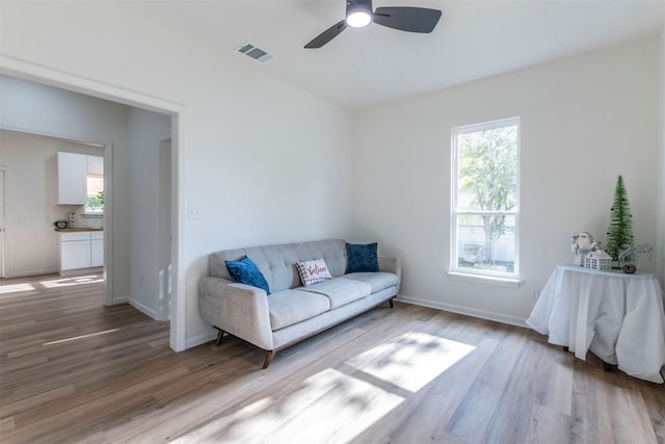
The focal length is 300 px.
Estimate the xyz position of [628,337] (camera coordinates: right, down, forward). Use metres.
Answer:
(2.31, 0.90, 2.35)

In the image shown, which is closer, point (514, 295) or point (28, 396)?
point (28, 396)

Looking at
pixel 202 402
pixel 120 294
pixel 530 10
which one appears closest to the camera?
pixel 202 402

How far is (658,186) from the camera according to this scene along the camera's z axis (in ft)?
8.84

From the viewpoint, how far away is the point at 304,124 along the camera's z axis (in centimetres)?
410

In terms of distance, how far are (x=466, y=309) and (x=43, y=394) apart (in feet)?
13.3

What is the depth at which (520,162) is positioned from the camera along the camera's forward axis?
3.43 m

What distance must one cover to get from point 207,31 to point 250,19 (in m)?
0.48

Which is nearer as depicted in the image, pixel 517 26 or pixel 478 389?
pixel 478 389

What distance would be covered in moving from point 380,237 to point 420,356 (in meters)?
2.16

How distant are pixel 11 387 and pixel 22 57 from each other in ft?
7.47

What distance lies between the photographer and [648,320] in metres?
2.29

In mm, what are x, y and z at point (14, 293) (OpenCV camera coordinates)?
(-4829, 1087, 4559)

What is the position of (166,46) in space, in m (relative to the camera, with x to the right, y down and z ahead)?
(-1.48, -1.57, 2.68)

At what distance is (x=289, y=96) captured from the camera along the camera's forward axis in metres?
3.85

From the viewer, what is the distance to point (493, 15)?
95.6 inches

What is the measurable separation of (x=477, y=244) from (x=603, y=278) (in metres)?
1.36

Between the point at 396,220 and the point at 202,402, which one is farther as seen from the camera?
the point at 396,220

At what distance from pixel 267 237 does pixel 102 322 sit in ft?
6.92

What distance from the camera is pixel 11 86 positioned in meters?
3.35

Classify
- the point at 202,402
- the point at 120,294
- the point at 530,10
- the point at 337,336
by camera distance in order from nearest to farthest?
1. the point at 202,402
2. the point at 530,10
3. the point at 337,336
4. the point at 120,294

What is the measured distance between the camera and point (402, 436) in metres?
1.70

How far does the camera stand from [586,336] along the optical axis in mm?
2539
